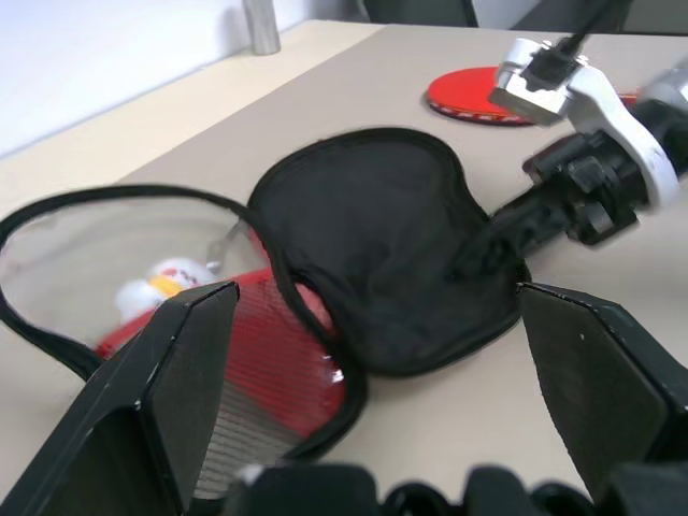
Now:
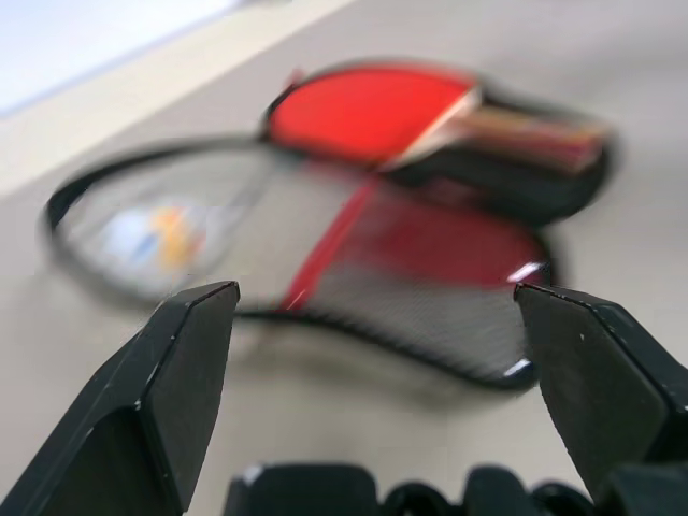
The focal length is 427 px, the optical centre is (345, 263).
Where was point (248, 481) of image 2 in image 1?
on the gripper
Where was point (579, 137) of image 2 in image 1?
hidden
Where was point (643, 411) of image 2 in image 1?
on the gripper
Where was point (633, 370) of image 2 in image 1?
on the gripper
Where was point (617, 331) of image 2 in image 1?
on the gripper
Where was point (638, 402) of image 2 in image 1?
on the gripper
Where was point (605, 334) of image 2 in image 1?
on the gripper
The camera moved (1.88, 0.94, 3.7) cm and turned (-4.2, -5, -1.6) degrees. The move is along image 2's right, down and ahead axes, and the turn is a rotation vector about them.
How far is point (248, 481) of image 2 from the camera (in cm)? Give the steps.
Match in image 1: it moves with the camera, so can't triangulate
Estimated depth ≈ 4.9 cm
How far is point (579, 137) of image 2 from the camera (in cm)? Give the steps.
Match in image 1: hidden, so can't triangulate
Estimated depth ≈ 28.2 cm
